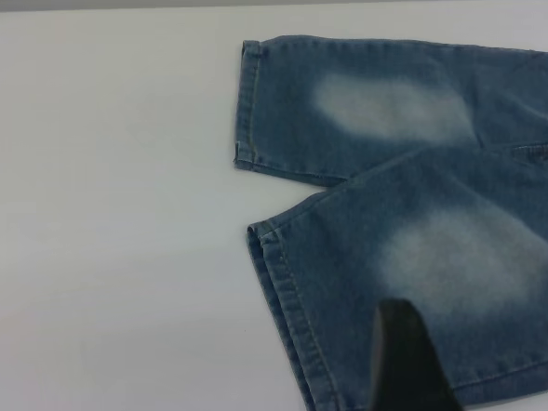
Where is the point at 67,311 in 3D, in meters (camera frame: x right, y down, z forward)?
(-0.160, 0.082, 0.445)

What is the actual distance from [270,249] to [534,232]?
9.19 inches

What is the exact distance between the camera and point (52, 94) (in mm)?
584

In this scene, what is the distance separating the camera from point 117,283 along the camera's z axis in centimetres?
46.2

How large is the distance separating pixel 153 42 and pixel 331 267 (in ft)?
1.123

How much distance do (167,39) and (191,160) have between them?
183 mm

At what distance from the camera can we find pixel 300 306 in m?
0.461

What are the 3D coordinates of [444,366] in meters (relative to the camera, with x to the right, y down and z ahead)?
(0.028, 0.027, 0.094)

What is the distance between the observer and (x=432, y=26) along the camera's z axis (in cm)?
71.3

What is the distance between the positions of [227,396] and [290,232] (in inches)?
5.98

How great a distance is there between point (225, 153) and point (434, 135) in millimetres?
212

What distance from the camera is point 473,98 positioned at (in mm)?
619

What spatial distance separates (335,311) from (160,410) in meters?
0.153

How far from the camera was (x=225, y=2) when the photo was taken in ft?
2.361

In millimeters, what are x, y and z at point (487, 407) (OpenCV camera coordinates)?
(157, 149, 419)

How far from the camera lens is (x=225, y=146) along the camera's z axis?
0.563 meters

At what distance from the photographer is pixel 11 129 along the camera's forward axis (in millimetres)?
551

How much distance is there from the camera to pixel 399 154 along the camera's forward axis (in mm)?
555
